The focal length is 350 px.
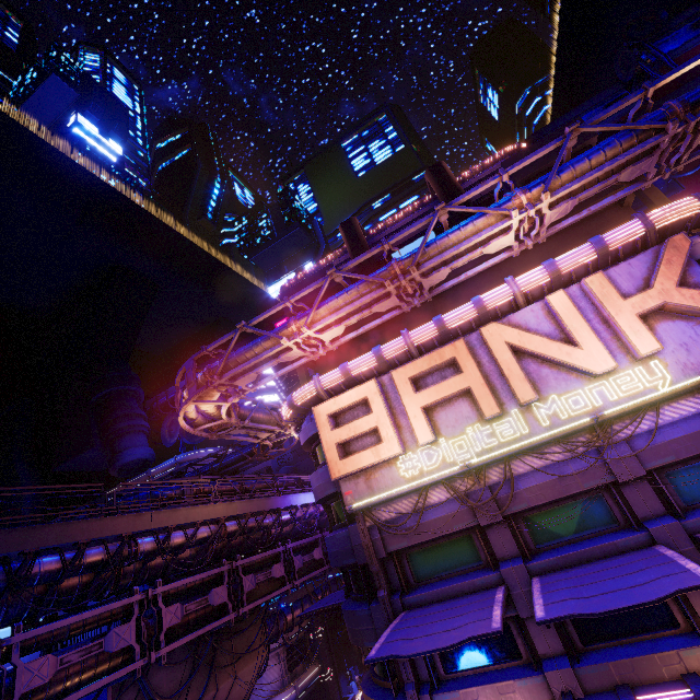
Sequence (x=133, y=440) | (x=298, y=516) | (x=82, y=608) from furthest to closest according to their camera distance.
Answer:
(x=133, y=440) → (x=298, y=516) → (x=82, y=608)

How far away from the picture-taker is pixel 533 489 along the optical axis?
13.2 meters

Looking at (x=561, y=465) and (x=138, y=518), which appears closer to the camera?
(x=561, y=465)

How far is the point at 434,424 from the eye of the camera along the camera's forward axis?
1436 centimetres

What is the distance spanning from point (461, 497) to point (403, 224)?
50792 mm

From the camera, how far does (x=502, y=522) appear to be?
13.0 m

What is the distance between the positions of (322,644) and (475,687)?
35.8m

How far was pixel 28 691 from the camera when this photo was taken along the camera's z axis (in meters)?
11.0

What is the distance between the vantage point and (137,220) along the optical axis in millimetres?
63281

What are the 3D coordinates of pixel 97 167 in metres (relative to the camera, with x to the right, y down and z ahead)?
(-44.79, -32.36, 62.19)

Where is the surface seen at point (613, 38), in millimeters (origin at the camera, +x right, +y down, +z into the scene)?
(43285, -51204, 57594)

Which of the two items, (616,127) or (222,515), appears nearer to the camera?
(616,127)

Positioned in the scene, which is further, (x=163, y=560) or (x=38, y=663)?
(x=163, y=560)

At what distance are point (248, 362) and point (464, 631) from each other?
12153 millimetres

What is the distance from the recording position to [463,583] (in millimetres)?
13281

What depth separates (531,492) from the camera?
13.2 m

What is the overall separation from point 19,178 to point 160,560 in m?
57.8

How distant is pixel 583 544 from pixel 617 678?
3666 millimetres

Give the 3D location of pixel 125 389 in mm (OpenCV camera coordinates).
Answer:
(-35822, 6363, 55781)

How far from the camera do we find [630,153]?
447 inches

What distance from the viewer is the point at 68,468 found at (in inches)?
2115

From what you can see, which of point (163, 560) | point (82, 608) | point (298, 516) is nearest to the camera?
point (82, 608)

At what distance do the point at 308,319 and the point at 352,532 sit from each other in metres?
9.45
